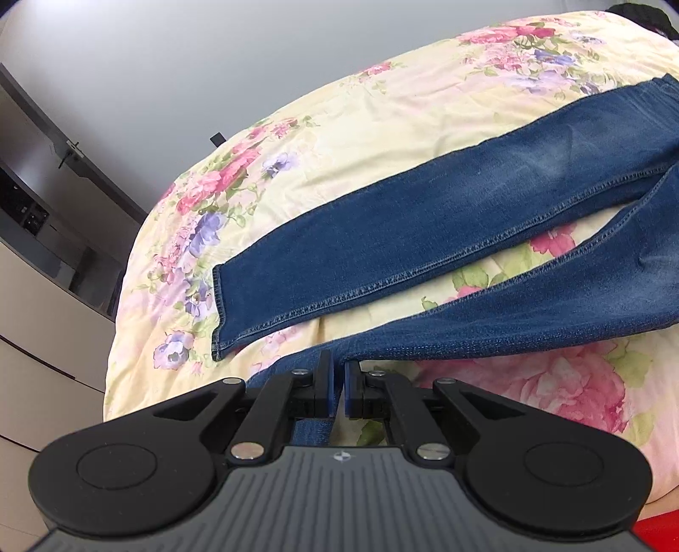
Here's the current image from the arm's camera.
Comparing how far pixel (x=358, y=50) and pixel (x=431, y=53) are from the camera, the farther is pixel (x=358, y=50).
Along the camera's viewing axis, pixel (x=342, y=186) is 46.8 centimeters out.
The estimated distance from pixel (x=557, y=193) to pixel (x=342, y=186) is 30.8 centimeters.
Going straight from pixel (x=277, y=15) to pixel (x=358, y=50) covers 50.7 centimeters.
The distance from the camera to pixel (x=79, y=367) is 117.0 centimeters.
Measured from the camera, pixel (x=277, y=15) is 121.5 centimeters away.
